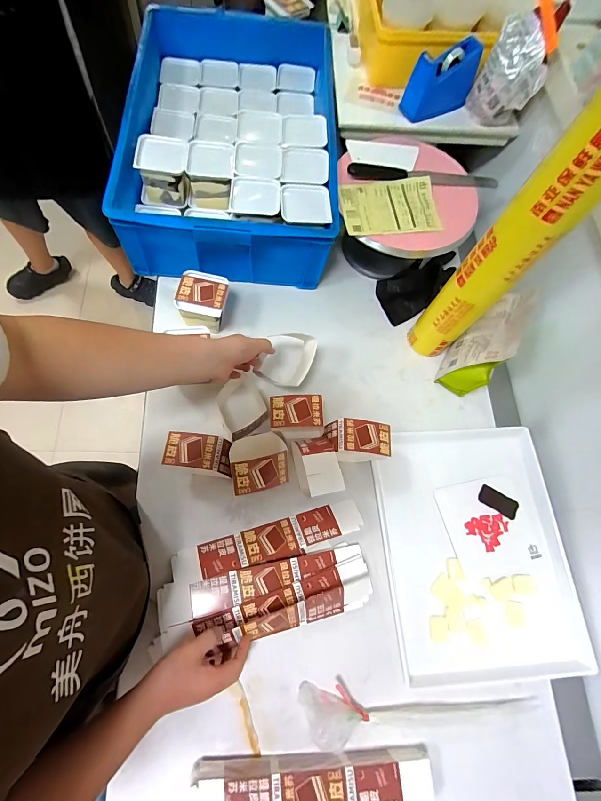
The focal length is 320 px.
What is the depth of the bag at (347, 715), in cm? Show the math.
Opposite edges: (307, 724), (528, 695)
Real size ≈ 34.6 cm
Size in pixels = sqrt((528 - 307)^2 + (724 - 695)^2) = 223 px
Depth = focal length * real size / size in pixels = 320 * 34.6 / 223 = 49.7 cm
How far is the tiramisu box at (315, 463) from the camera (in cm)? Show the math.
Opposite edges: (309, 439), (323, 495)
Real size ≈ 10.5 cm
Size in pixels = sqrt((323 - 309)^2 + (495 - 439)^2) = 58 px
Depth = focal length * real size / size in pixels = 320 * 10.5 / 58 = 57.9 cm
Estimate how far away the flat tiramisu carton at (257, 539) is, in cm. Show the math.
Opposite edges: (172, 574), (361, 515)
Real size ≈ 35.2 cm
Size in pixels = sqrt((361 - 172)^2 + (574 - 515)^2) = 198 px
Depth = focal length * real size / size in pixels = 320 * 35.2 / 198 = 56.9 cm
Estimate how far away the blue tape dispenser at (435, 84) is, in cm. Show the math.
Opposite edges: (465, 38), (427, 120)
Real size ≈ 18.7 cm
Size in pixels = sqrt((465 - 427)^2 + (120 - 38)^2) = 90 px
Depth = focal length * real size / size in pixels = 320 * 18.7 / 90 = 66.5 cm
